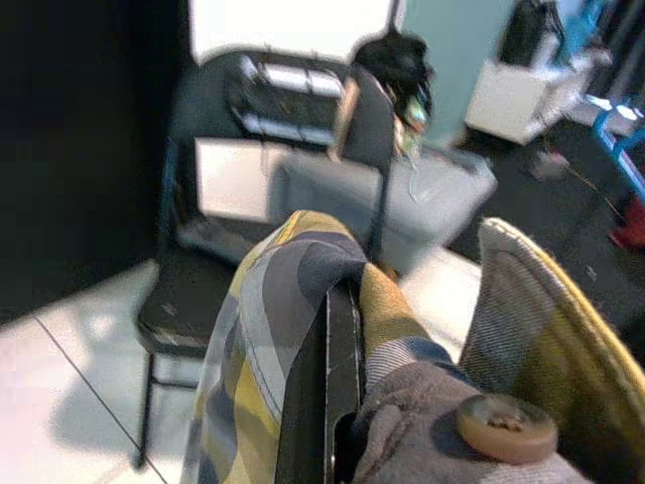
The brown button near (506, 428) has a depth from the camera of 5.6 centimetres.
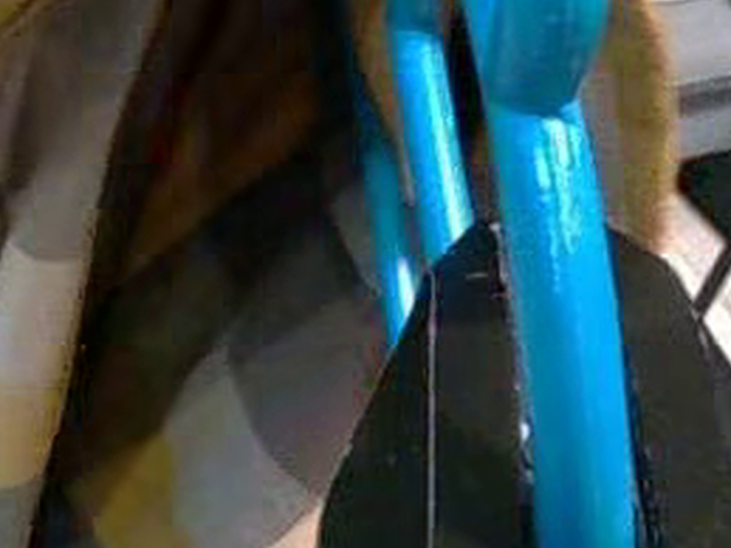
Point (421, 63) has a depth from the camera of 12.2 centimetres.
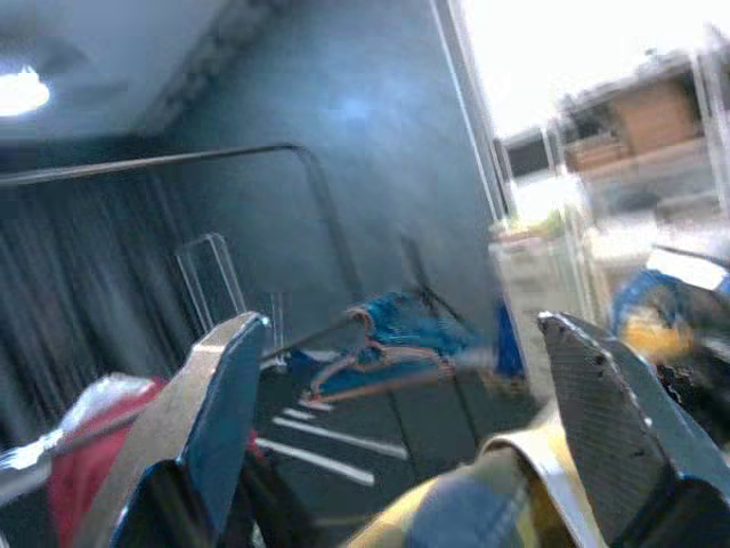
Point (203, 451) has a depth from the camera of 7.1 centimetres.
